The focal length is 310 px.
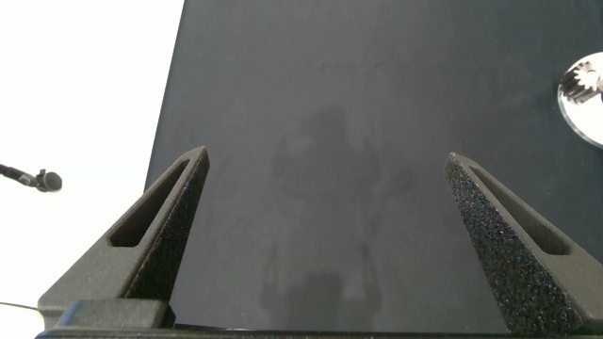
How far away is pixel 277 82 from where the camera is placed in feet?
1.383

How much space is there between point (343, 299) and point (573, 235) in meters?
0.271

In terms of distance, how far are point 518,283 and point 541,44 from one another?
47.2 centimetres

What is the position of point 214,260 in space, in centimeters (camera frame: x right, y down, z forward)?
(-10.3, 10.8, 36.2)

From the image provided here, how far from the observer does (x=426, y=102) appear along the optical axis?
0.401 metres

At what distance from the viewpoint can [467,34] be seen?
425mm

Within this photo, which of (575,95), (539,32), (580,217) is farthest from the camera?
(539,32)

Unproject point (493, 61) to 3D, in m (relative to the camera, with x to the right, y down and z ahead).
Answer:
(0.261, -0.146, 0.411)

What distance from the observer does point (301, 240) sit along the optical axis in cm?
36.2

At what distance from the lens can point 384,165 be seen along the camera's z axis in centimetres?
38.1

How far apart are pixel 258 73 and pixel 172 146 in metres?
0.153

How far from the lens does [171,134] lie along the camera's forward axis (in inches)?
16.09

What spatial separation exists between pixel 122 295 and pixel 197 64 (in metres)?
0.426

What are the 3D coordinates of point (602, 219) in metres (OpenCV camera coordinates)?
(0.343, 0.058, 0.346)

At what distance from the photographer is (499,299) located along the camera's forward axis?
0.090 meters

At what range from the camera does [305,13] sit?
1.478ft

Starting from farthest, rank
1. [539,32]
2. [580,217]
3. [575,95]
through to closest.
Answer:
[539,32] → [575,95] → [580,217]

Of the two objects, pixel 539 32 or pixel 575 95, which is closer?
pixel 575 95

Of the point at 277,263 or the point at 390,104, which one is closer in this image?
the point at 277,263

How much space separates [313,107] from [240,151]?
4.39 inches

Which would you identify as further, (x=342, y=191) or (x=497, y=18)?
(x=497, y=18)

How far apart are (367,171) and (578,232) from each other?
0.245 m

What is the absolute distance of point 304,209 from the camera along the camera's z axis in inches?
14.64
